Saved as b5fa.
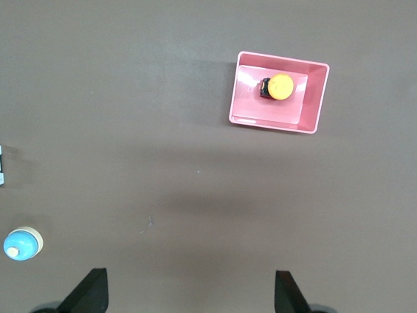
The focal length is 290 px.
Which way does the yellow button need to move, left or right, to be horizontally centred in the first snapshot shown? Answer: left
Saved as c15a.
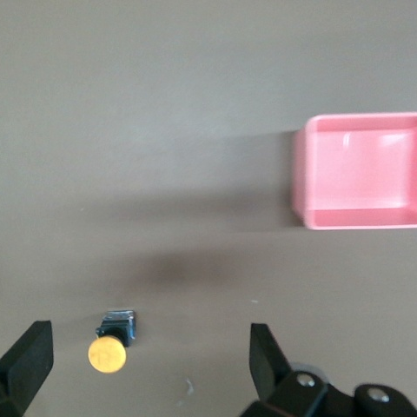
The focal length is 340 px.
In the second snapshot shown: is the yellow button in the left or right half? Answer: left
